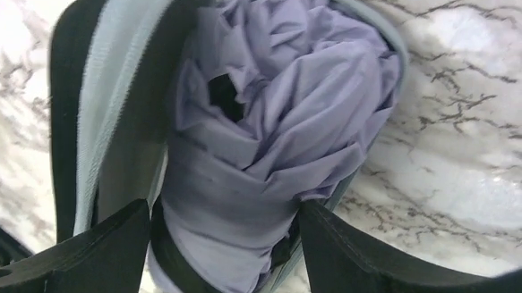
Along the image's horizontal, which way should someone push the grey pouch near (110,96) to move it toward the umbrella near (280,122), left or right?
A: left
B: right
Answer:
B
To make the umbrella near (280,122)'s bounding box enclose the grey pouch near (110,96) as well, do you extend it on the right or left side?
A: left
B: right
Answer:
A
